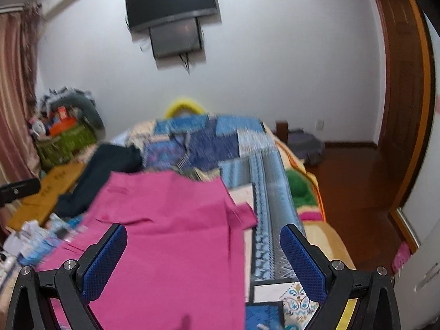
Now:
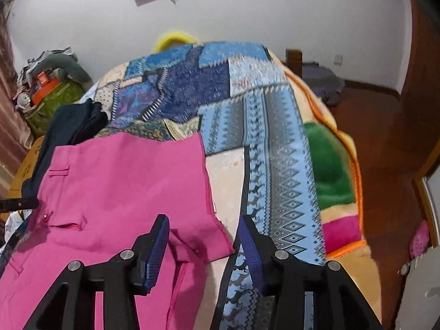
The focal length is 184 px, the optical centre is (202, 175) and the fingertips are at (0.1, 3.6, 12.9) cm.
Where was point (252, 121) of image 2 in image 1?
[255, 171]
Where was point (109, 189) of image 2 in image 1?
[165, 203]
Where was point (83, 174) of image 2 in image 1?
[141, 193]
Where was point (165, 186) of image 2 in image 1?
[203, 204]
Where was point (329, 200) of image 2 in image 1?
[300, 204]
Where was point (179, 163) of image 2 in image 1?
[211, 193]
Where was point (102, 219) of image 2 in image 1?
[161, 219]
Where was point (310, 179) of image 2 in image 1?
[290, 196]
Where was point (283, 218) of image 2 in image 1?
[277, 214]
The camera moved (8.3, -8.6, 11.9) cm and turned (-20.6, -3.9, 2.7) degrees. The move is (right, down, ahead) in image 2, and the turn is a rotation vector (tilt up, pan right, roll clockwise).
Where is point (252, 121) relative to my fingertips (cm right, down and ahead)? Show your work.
In image 1: (255, 171)
Lens distortion: too large to triangulate
Estimated depth ≈ 28.1 cm
Right of the camera ≈ 8.2 cm
Down from the camera ≈ -8.7 cm
From the fingertips = (right, down, depth) − fingertips = (8.2, -8.7, 28.1) − (0.1, 3.6, 12.9) = (8.1, -12.3, 15.2) cm
Between the fingers? no
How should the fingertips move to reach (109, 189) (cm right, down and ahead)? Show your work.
In image 1: (165, 203)
Lens distortion: too large to triangulate
Estimated depth ≈ 25.0 cm
Right of the camera ≈ -14.0 cm
Down from the camera ≈ 2.1 cm
From the fingertips = (right, down, depth) − fingertips = (-14.0, 2.1, 25.0) − (0.1, 3.6, 12.9) = (-14.1, -1.5, 12.1) cm
Between the fingers? no
